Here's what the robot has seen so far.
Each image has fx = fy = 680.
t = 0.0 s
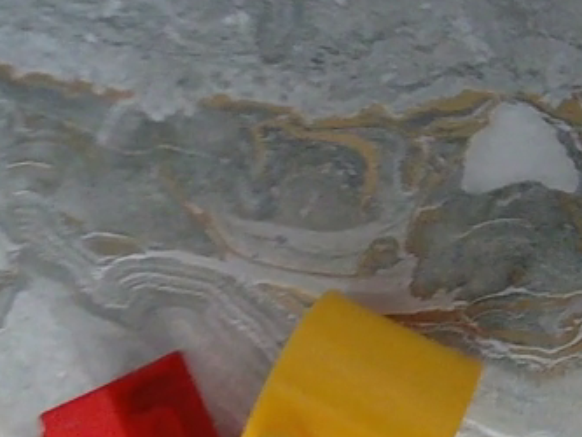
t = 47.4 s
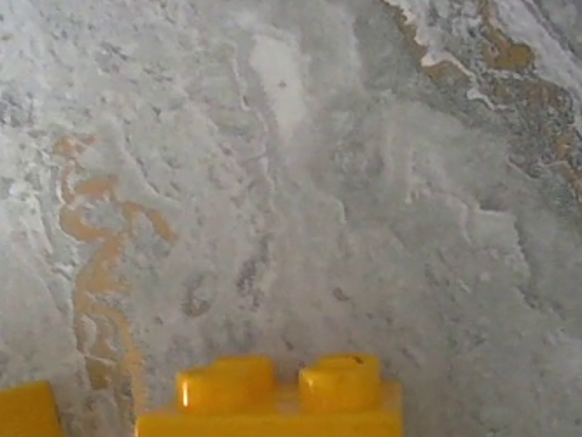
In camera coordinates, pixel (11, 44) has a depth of 123 millimetres.
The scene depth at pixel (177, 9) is 119 millimetres.
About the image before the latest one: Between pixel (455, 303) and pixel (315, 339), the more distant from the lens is pixel (455, 303).
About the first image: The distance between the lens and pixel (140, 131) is 161 millimetres.
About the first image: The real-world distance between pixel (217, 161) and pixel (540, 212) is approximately 69 millimetres.
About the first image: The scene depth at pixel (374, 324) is 121 millimetres.
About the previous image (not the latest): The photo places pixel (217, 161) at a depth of 155 millimetres.
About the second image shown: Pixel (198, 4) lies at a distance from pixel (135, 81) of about 17 millimetres.
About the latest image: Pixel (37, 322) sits 117 millimetres from the camera.
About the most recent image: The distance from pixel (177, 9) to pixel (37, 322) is 59 millimetres.
